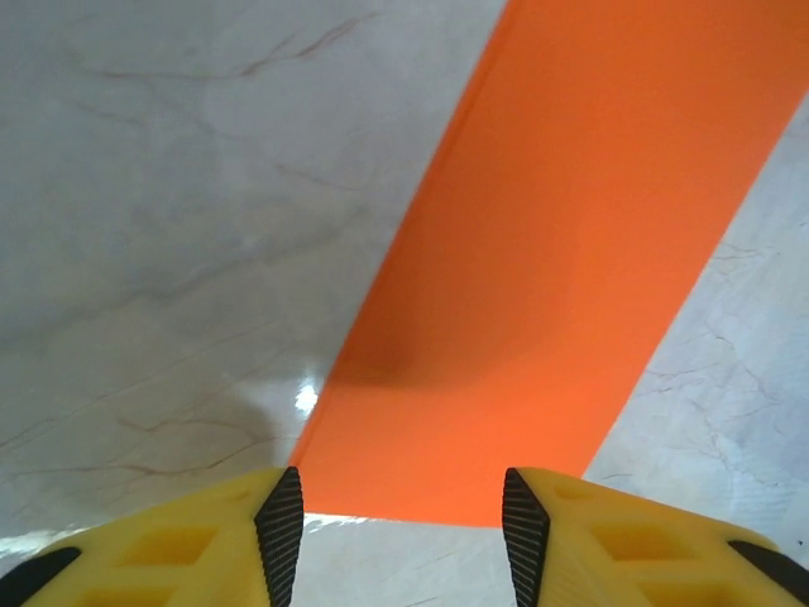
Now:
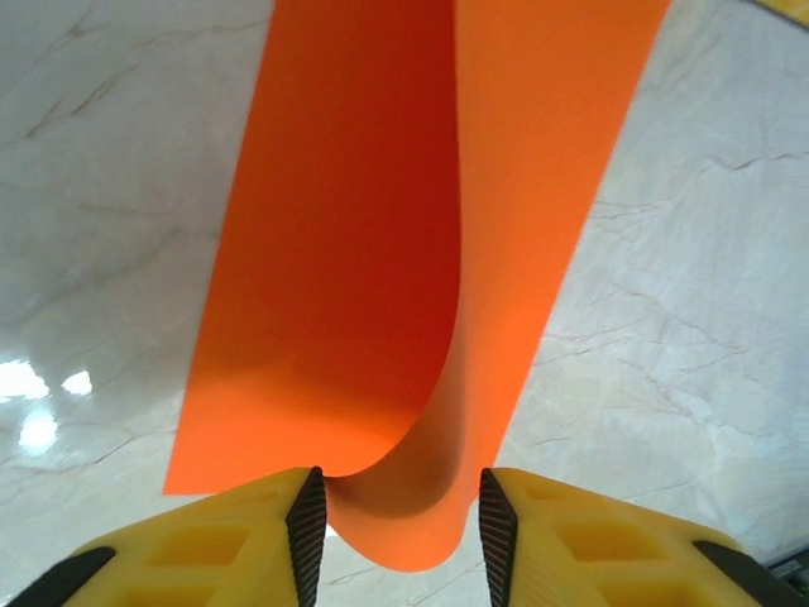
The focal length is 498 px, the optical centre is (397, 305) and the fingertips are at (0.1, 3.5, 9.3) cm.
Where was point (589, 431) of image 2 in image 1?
[647, 469]
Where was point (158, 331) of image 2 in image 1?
[314, 322]
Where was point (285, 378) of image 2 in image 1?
[416, 390]
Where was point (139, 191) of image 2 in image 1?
[338, 158]
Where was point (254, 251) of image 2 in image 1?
[429, 244]
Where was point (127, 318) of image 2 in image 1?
[287, 302]
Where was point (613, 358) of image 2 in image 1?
[686, 399]
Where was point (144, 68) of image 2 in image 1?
[384, 17]
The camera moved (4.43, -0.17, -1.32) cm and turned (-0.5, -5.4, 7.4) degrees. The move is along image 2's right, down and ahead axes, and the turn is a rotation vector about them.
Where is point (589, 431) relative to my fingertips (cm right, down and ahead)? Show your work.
Same point in image 1: (647, 469)
Lens distortion: small
Corrected for the turn = (647, 469) rotated by (0.5, 5.4, -7.4) degrees = (728, 435)
Parallax in x = 728 - 589 = 139 px
Pixels from centre = 728 - 397 = 331 px
Depth = (focal length * move right - pixels from centre * move ahead) / parallax = (498 * 4.43 - 331 * (-1.32)) / 139 = (2206.14 - (-436.92)) / 139 = 2643.06 / 139 = 19.0 cm
Right of the camera = (x - centre x) * depth / focal length = (589 - 397) * 19.0 / 498 = 7.3 cm
Down from the camera = (y - centre y) * depth / focal length = (431 - 305) * 19.0 / 498 = 4.8 cm
Offset = (right, down, depth) - fingertips = (7.3, 4.8, 19.0) - (0.1, 3.5, 9.3) = (7.2, 1.3, 9.7) cm
If I closed now, would that point be between the fingertips? no
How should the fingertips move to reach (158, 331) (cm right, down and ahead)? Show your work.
Same point in image 1: (314, 322)
Lens distortion: small
Corrected for the turn = (314, 322) rotated by (0.5, 5.4, -7.4) degrees = (364, 325)
Parallax in x = 364 - 158 = 206 px
Pixels from centre = 364 - 397 = -33 px
Depth = (focal length * move right - pixels from centre * move ahead) / parallax = (498 * 4.43 - (-33) * (-1.32)) / 206 = (2206.14 - 43.56) / 206 = 2162.58 / 206 = 10.5 cm
Right of the camera = (x - centre x) * depth / focal length = (158 - 397) * 10.5 / 498 = -5.0 cm
Down from the camera = (y - centre y) * depth / focal length = (331 - 305) * 10.5 / 498 = 0.5 cm
Offset = (right, down, depth) - fingertips = (-5.0, 0.5, 10.5) - (0.1, 3.5, 9.3) = (-5.1, -3.0, 1.2) cm
If I closed now, would that point be between the fingertips? no
